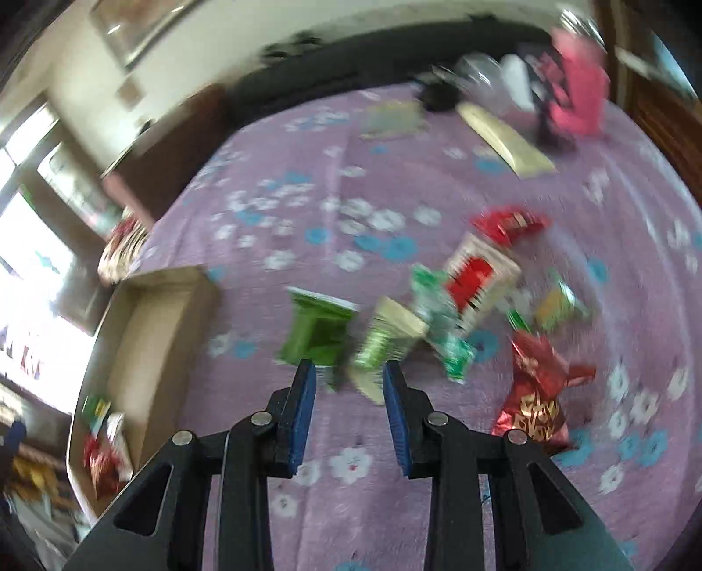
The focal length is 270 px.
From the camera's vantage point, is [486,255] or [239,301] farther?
[239,301]

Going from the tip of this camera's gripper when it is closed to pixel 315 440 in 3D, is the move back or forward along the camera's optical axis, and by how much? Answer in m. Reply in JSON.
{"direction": "forward", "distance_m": 0.021}

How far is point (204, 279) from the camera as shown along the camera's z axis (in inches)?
8.66

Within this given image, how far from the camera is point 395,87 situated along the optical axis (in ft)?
1.328

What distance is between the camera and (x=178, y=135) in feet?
3.429

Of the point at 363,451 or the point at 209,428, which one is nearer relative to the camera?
the point at 363,451

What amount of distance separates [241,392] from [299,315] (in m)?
0.081

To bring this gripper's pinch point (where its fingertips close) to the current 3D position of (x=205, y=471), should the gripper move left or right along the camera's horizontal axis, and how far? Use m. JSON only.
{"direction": "left", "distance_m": 0.043}

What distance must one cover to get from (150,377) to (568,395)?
35.6 cm

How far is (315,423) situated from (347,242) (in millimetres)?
144

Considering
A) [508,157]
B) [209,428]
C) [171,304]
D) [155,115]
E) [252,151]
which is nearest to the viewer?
[209,428]

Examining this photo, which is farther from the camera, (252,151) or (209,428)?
(252,151)

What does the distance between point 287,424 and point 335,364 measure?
9.6 centimetres

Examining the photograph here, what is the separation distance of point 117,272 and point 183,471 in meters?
2.442

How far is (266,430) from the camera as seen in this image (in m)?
0.070

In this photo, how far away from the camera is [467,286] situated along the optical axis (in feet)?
0.489

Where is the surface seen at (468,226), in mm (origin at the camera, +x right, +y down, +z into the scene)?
(96, -56, 194)

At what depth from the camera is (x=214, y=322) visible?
0.231m

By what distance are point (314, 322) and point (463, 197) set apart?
0.166m

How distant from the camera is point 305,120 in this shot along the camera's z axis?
437 millimetres

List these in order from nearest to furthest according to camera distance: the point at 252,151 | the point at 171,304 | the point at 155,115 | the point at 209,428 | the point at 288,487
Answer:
1. the point at 288,487
2. the point at 209,428
3. the point at 171,304
4. the point at 252,151
5. the point at 155,115

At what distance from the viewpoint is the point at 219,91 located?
119.4 cm

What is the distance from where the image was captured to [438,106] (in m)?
0.304

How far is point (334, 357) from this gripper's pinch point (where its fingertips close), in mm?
40

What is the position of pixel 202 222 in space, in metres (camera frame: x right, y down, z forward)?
(-0.212, -0.110, 0.343)

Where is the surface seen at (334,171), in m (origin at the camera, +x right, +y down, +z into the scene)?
(-0.015, -0.147, 0.291)

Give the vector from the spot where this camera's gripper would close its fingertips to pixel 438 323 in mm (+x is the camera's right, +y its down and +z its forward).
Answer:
(49, -22, 13)
